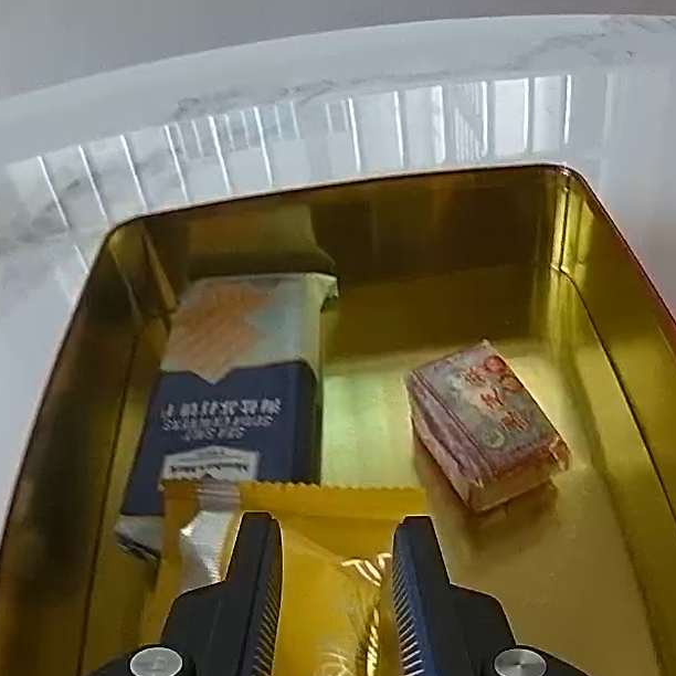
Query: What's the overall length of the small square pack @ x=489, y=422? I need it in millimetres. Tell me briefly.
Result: 49 millimetres or so.
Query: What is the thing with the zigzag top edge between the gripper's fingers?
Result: It is a shiny yellow plastic packet with a crimped edge.
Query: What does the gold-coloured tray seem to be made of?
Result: Shiny metal
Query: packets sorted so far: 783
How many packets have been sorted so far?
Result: So far, 783 packets have been sorted.
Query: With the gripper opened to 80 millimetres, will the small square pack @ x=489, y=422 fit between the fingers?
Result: Yes.
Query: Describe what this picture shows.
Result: A gripper with two black fingers reaches into a gold-coloured tray holding a few wrapped packets, set on a glossy white marbled surface.
